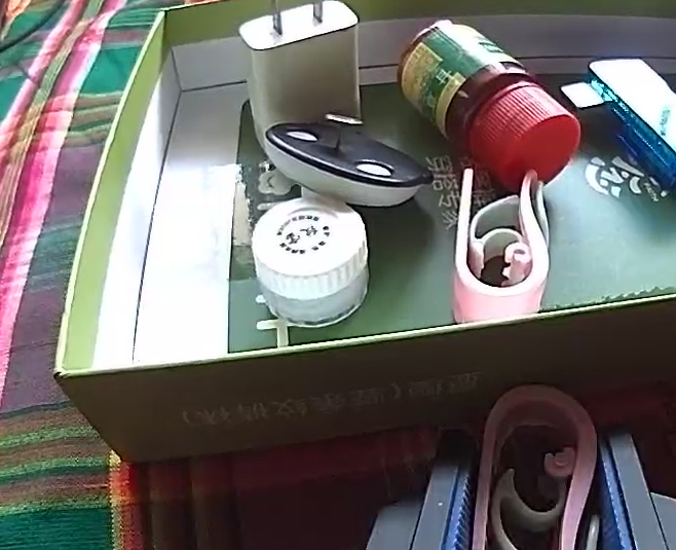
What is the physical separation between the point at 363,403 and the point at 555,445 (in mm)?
40

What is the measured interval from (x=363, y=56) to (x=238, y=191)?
7.2 centimetres

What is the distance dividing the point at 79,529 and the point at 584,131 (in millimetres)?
189

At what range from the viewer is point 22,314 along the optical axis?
0.169m

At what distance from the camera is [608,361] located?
0.122 meters

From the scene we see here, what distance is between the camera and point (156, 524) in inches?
5.02

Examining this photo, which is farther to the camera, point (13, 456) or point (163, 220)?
point (163, 220)

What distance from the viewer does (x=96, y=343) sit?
13.0cm

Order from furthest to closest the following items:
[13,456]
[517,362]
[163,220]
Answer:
[163,220]
[13,456]
[517,362]

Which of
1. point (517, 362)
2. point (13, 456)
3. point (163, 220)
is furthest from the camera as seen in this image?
point (163, 220)

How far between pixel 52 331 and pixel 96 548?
63 millimetres

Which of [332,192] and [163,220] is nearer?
[332,192]

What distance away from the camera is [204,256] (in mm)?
172

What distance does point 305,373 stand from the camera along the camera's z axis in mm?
113

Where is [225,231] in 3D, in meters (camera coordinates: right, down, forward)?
(-0.032, -0.012, 0.177)

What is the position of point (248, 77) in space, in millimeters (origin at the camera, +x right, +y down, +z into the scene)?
(-29, -57, 182)

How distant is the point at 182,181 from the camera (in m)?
0.194

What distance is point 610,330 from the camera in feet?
0.369

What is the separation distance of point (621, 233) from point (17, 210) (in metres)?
0.195

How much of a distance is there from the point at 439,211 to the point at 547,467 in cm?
8.5

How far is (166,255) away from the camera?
0.173 metres

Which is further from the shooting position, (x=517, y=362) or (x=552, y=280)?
(x=552, y=280)

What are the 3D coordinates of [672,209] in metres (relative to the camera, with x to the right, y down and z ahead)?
(0.099, -0.020, 0.169)
